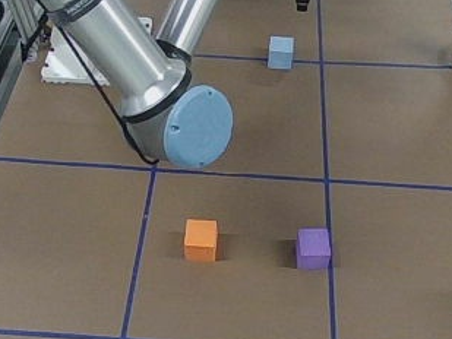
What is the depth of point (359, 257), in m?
1.118
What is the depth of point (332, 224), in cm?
116.9
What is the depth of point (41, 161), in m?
1.262
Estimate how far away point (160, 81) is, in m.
0.731
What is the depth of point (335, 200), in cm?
120.3
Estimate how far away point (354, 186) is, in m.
1.225
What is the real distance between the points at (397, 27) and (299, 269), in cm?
84.9
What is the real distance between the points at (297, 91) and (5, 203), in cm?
75.8
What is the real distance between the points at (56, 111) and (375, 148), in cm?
78.9
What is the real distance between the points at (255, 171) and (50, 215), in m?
0.466
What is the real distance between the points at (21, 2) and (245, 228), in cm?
80.4
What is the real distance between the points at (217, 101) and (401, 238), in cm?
58.8
